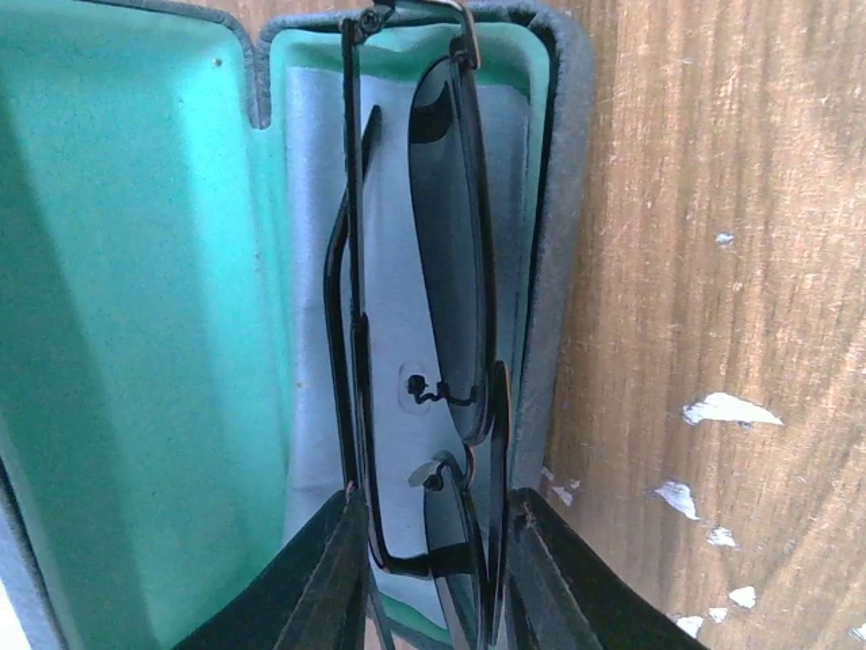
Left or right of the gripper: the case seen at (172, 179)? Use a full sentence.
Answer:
For alignment with the case seen at (172, 179), the direction of travel is left.
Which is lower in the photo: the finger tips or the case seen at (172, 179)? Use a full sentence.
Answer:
The finger tips are lower in the photo.
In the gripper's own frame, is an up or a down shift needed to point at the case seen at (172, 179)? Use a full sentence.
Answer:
For pointing at the case seen at (172, 179), the required vertical shift in gripper coordinates is up.
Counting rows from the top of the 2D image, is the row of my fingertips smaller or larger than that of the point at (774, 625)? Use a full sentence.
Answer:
The row number is smaller for the fingertips.
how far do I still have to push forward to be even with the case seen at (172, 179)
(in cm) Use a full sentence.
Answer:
The remaining forward travel before the fingers are even with the case seen at (172, 179) is 3.3 cm.
